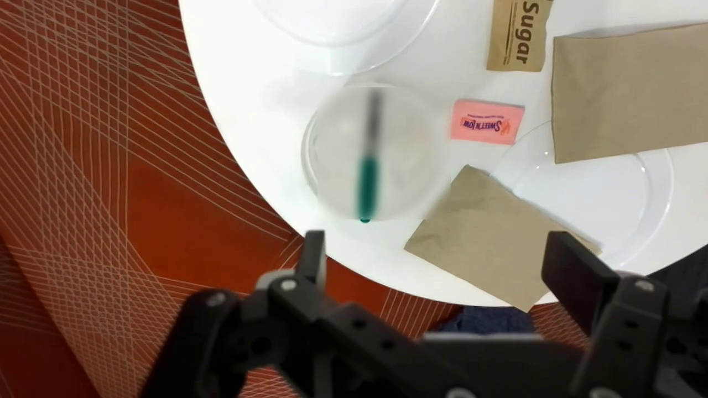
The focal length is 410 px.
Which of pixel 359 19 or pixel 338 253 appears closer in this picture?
pixel 359 19

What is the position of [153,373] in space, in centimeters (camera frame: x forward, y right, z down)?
(8.4, -4.2, 3.6)

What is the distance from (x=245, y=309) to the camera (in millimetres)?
112

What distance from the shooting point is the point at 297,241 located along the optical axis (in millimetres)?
711

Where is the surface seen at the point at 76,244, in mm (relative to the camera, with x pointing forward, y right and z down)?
(702, -486, 77)

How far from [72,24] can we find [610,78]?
67.1cm

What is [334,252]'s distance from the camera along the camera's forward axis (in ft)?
1.375

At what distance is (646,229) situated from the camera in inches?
16.06

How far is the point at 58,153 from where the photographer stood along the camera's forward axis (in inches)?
25.20

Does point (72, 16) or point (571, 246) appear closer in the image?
point (571, 246)

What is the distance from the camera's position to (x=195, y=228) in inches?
27.37

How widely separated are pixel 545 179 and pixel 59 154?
0.699 meters

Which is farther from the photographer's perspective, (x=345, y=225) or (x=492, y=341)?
(x=345, y=225)

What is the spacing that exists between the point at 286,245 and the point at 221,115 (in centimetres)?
38.9

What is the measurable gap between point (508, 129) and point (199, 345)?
0.341 meters

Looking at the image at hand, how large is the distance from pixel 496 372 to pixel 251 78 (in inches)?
12.59

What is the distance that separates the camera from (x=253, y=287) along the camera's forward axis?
2.448 feet

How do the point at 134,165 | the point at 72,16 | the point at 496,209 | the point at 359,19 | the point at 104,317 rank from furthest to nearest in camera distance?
the point at 104,317 → the point at 134,165 → the point at 72,16 → the point at 496,209 → the point at 359,19

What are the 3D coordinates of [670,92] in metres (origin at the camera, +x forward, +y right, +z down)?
(0.352, 0.271, -0.093)

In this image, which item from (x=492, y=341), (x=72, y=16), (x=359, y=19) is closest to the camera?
(x=492, y=341)

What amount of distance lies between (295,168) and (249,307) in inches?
10.82

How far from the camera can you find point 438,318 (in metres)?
0.775

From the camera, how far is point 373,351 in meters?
0.083
